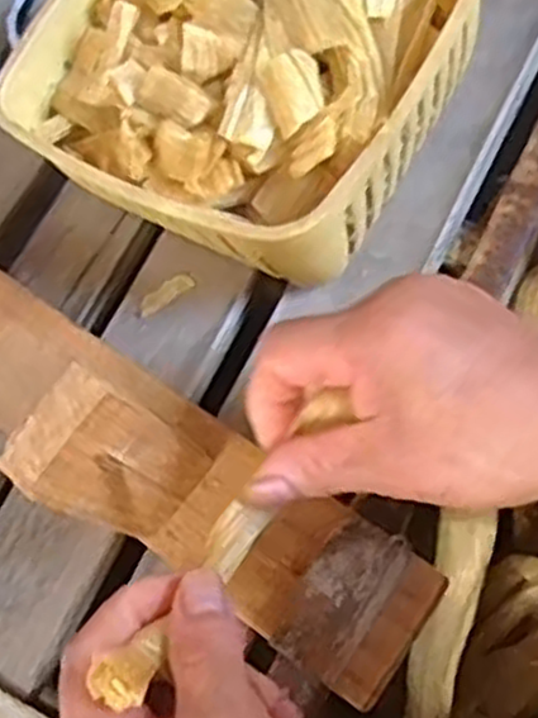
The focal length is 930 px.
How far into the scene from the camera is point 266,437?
0.329m

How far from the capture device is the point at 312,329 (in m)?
0.300

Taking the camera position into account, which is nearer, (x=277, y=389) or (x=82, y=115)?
(x=277, y=389)

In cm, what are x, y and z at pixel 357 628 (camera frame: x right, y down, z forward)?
(3.3, 9.9, 34.7)

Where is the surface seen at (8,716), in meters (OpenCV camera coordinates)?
(-0.107, 0.147, 0.395)

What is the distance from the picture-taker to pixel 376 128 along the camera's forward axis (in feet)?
1.178

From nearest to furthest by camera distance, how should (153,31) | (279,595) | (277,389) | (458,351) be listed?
(458,351) → (277,389) → (279,595) → (153,31)

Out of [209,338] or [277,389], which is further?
[209,338]

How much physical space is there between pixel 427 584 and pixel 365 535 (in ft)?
0.104

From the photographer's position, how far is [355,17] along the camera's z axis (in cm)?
38.8

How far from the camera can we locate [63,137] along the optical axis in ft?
1.432

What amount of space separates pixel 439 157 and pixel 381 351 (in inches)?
7.74

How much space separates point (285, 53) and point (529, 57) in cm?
15.4

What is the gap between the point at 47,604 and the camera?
410 mm

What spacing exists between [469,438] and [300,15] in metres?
0.203

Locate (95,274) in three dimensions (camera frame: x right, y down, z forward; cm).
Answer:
(-8.5, -4.2, 46.1)

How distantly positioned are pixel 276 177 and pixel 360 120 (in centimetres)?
4.4

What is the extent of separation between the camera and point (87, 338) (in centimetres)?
42.9

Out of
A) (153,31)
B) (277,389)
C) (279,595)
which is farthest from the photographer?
(153,31)

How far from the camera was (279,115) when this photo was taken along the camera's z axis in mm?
373

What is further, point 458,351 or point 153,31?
point 153,31

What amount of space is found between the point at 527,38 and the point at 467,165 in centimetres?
7.9

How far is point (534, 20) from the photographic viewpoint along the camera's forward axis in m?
0.466
